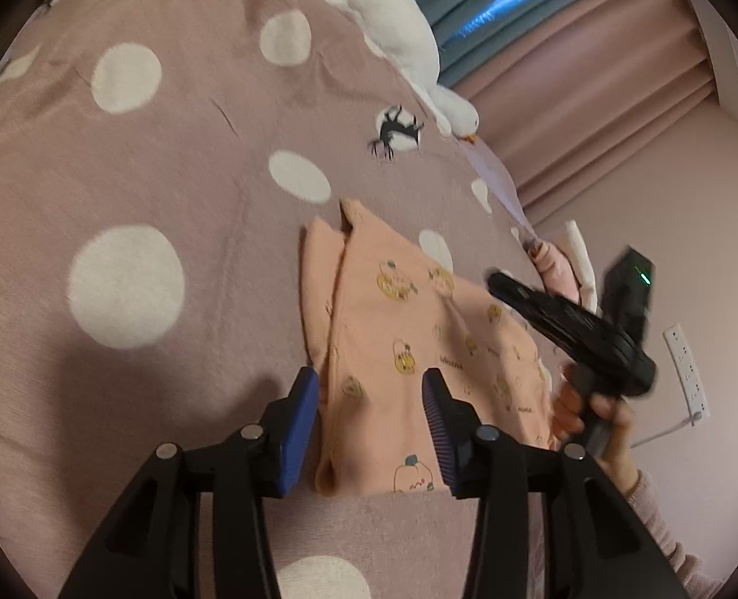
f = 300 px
How long would a straight line from the spot at (488, 203) to the peach garment at (398, 342) be?
15.1 inches.
I'm wondering how far the spot at (456, 458) is from the spot at (331, 177).
11.0 inches.
Quick one: depth of the peach garment at (398, 342)?
8.9 inches.
